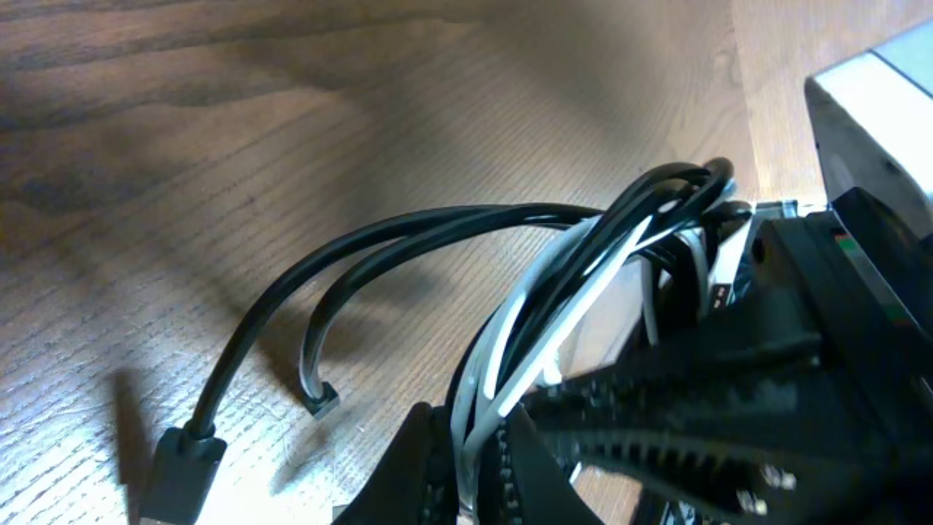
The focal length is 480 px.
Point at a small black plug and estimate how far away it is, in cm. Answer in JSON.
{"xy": [185, 461], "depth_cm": 12.0}
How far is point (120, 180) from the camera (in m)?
0.128
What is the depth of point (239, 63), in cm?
15.3
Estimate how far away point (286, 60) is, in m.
0.165
